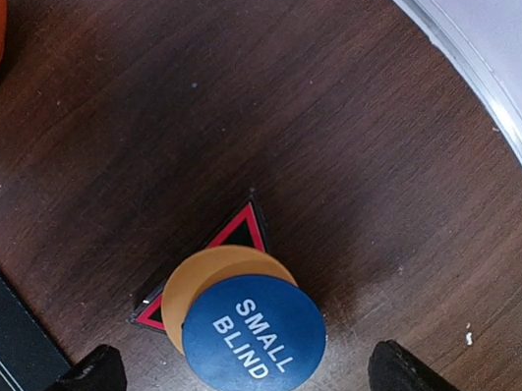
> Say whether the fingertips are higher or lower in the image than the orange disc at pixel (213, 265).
lower
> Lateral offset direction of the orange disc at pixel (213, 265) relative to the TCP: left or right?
left
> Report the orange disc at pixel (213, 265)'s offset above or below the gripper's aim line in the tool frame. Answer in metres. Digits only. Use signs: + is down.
-0.022
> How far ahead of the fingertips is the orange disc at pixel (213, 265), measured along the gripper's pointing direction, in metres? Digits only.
0.023
